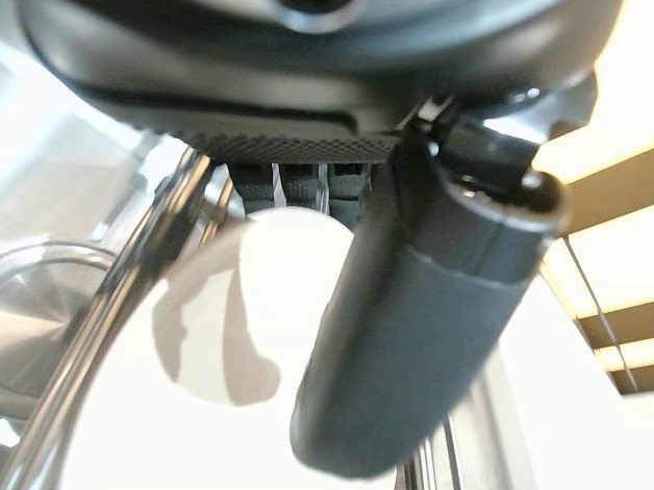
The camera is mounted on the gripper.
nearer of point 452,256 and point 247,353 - point 452,256
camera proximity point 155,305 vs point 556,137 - point 556,137
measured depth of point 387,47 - 0.043 m
